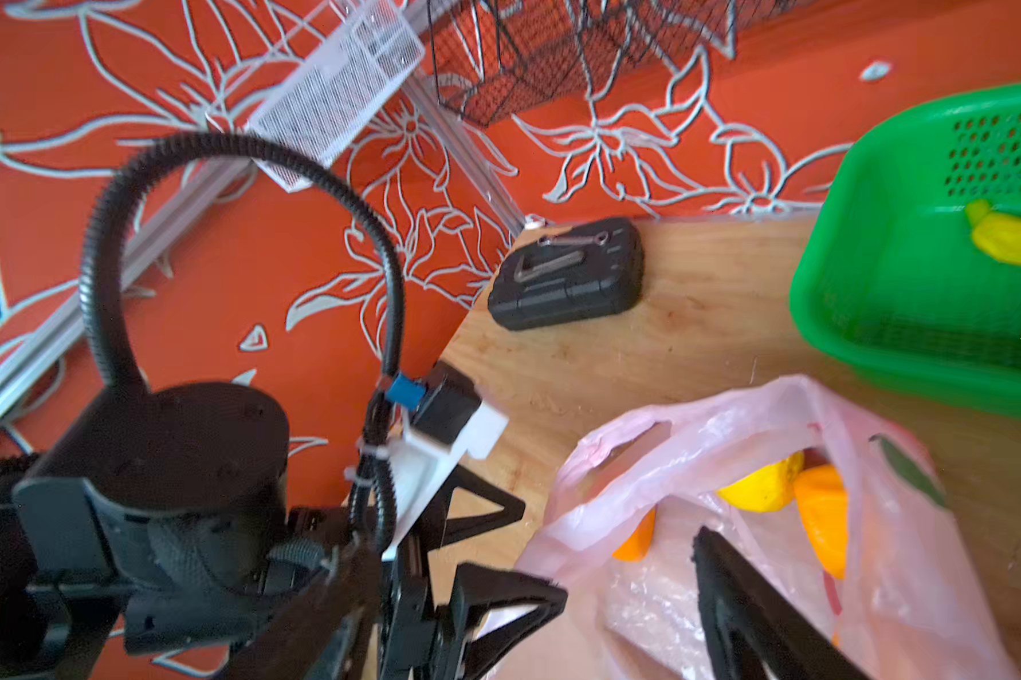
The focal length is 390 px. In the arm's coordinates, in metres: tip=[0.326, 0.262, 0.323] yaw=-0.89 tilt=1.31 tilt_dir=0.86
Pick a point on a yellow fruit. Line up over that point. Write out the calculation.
Yellow fruit: pixel (762, 492)
Going straight down, the gripper lands at: (770, 675)
Gap right in the picture: about 0.043 m, after correcting for the viewing angle (in raw pixels, the point is left of the landing spot)
Gap up in the picture: about 0.095 m
Picture right, in the arm's axes = (cos(yaw), sin(yaw)) = (cos(-0.89), sin(-0.89)) = (0.629, -0.777)
Picture up, in the arm's axes = (-sin(yaw), cos(yaw)) = (0.777, 0.629)
Move = gap right * picture right + gap up * picture up = 0.043 * (0.629, -0.777) + 0.095 * (0.777, 0.629) = (0.101, 0.026) m
Goal = tip + move = (0.326, 0.262) + (0.101, 0.026) = (0.427, 0.288) m
Distance to move = sqrt(0.101^2 + 0.026^2) = 0.104 m
Lined up before the move (within 0.02 m)? 0.104 >= 0.02, so no
